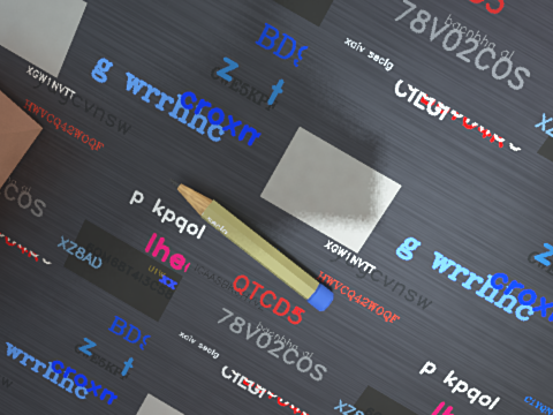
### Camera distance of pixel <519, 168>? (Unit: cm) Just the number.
21.6

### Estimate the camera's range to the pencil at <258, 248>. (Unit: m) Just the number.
0.230

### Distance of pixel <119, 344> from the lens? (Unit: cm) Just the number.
26.4

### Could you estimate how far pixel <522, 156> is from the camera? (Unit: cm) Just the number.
21.5

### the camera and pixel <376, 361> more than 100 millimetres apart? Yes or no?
yes

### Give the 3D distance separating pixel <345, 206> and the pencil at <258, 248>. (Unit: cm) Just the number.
4.3

